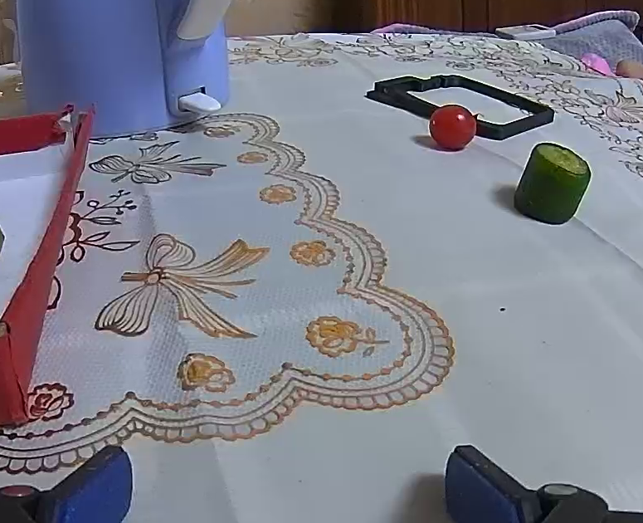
**Estimate depth: the spot at [358, 281]. Measure in cm.**
23.7 centimetres.

**Depth ordering question: the spot at [289, 168] in front of the spot at [348, 256] relative to the camera? Write 1 for yes and 0 for no.**
0

**closer to camera: the spot at [484, 451] or the spot at [179, 161]?**
The spot at [484, 451].

**I'd like the distance from the camera to the spot at [411, 384]. Measure in cm.**
19.0 centimetres.

**How far is the spot at [182, 151] from where the picture was taken (cm)?**
34.4 centimetres.

